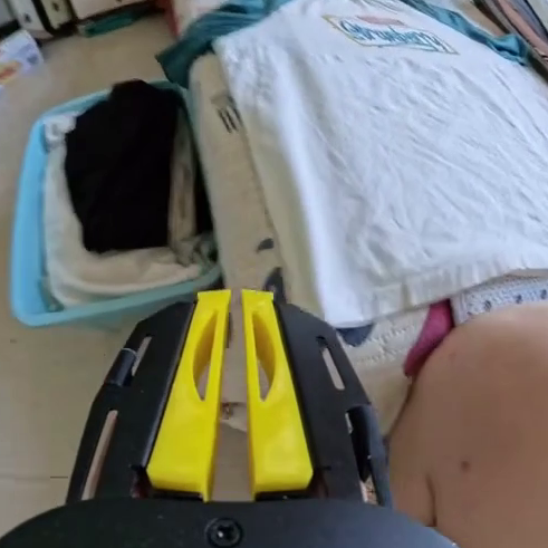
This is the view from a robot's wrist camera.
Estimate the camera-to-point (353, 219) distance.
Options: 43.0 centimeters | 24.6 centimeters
24.6 centimeters
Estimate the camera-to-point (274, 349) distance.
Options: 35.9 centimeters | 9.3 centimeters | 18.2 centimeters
9.3 centimeters
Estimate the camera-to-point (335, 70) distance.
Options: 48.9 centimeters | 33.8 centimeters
33.8 centimeters
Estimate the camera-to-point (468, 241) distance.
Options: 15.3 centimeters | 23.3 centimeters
23.3 centimeters
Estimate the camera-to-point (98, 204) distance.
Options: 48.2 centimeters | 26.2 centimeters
48.2 centimeters
